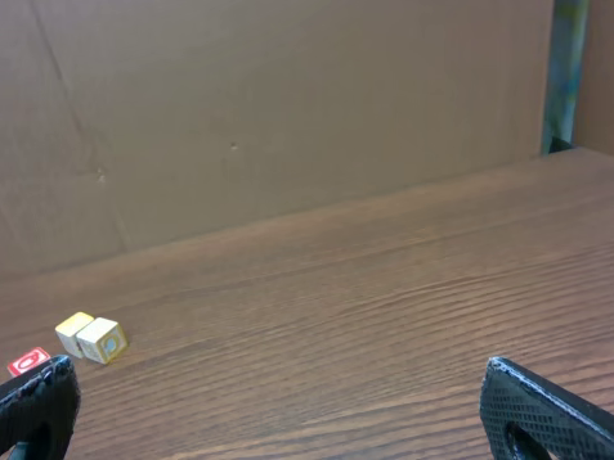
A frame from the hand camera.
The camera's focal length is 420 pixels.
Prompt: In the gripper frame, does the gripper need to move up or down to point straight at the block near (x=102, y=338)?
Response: Down.

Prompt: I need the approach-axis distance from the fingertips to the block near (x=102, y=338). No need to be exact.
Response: Approx. 24 centimetres.

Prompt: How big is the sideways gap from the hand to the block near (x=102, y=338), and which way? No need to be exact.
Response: Left by 17 centimetres.

